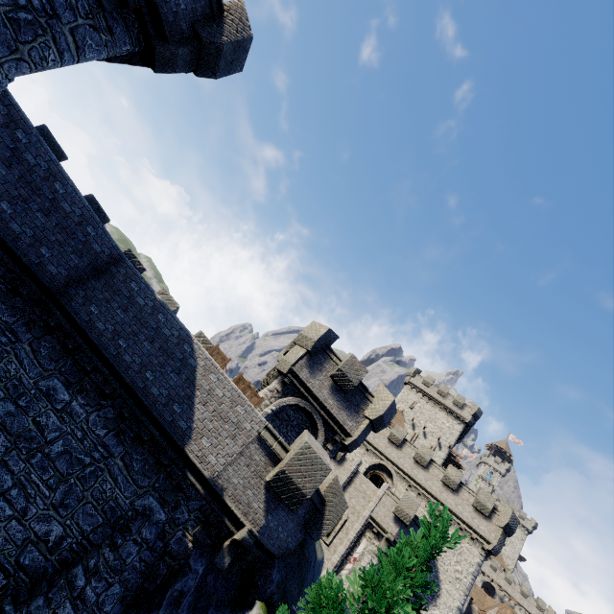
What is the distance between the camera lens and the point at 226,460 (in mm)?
10352

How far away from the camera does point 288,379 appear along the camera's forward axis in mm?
16297

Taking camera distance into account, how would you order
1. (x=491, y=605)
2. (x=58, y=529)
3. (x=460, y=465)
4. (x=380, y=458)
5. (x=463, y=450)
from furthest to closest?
(x=463, y=450), (x=491, y=605), (x=460, y=465), (x=380, y=458), (x=58, y=529)

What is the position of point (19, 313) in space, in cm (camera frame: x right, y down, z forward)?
(-975, 21, 1042)

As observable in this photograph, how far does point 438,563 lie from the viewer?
25.8m

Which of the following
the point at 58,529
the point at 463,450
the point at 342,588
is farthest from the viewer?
the point at 463,450

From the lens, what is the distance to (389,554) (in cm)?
716

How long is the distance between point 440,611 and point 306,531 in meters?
21.9

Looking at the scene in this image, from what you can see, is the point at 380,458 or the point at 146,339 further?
the point at 380,458

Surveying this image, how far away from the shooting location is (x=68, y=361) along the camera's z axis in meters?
10.4

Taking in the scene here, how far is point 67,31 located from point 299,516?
53.2 feet

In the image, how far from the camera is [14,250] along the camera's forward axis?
31.4 ft

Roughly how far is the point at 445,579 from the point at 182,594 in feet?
86.2

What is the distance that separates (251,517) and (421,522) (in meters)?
5.62

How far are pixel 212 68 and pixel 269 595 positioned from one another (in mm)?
17694

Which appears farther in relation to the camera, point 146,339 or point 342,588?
point 146,339

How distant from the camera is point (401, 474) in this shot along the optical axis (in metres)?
30.3

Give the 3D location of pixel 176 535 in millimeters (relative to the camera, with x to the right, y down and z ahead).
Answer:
(-4122, 7203, 9664)

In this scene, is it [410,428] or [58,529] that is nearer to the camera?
[58,529]

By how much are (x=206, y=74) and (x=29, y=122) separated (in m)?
5.48

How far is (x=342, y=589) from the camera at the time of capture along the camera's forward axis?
20.8 ft

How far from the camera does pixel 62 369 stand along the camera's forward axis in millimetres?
10305

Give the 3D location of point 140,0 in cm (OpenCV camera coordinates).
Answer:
(-431, -793, 795)
